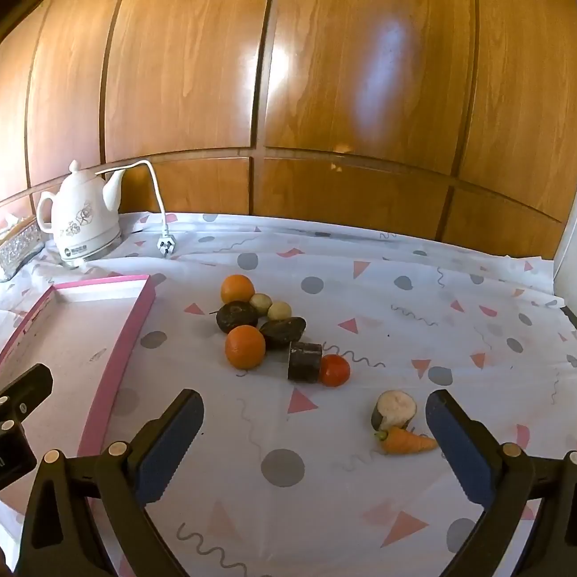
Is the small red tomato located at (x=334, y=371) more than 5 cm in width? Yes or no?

No.

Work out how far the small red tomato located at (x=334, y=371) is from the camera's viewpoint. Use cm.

23.1 cm.

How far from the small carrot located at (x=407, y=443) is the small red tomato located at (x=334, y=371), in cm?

8.7 cm.

